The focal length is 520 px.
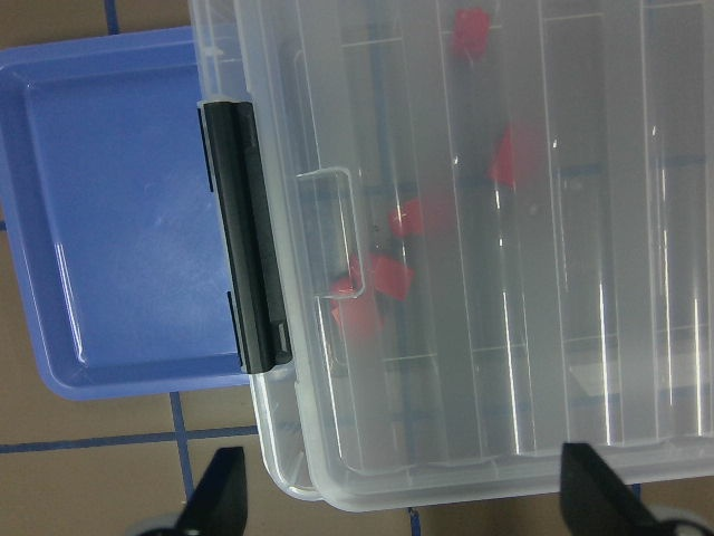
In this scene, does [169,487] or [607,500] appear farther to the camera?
[169,487]

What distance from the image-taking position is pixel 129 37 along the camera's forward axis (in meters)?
0.45

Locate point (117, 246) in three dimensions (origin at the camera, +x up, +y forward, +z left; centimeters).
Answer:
(2.0, 50.9, 24.3)

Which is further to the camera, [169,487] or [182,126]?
[169,487]

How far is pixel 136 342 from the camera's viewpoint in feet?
1.73

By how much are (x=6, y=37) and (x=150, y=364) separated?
0.33 m

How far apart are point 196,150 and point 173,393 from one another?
241 millimetres

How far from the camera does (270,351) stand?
1.099 feet

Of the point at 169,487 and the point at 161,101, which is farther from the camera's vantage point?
the point at 169,487

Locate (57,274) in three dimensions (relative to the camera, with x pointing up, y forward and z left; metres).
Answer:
(-0.007, 0.511, 0.303)

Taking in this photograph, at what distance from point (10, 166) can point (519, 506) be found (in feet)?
1.93

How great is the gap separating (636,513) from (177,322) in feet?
1.57

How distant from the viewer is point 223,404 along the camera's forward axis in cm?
52.3

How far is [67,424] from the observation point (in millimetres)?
533

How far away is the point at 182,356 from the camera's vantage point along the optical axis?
0.53 m

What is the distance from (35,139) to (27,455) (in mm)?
323

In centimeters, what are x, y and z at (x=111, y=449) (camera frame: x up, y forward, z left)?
(-18.8, 53.6, 26.3)

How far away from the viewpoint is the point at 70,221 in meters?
0.51

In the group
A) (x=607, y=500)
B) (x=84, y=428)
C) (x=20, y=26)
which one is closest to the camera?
(x=607, y=500)

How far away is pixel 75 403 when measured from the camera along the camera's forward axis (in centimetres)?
52.8

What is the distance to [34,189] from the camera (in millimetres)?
491

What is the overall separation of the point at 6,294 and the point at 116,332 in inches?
4.32

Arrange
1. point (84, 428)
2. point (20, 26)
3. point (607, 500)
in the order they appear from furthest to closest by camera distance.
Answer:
point (84, 428), point (20, 26), point (607, 500)
